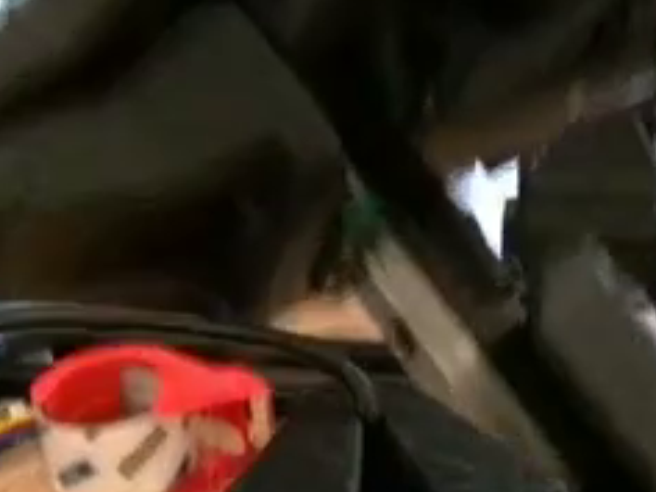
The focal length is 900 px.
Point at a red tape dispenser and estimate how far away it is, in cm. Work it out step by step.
Pixel: (151, 415)
Endpoints: (43, 434), (270, 411)
Apparent span = sqrt((270 - 43)^2 + (434 - 411)^2) = 228 px
True span ≈ 12.0 cm
Distance from the camera = focal length * true span / apparent span = 900 * 12.0 / 228 = 47.4 cm
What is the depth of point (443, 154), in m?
0.136
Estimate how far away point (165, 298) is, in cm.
14.4
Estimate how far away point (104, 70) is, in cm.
13.1
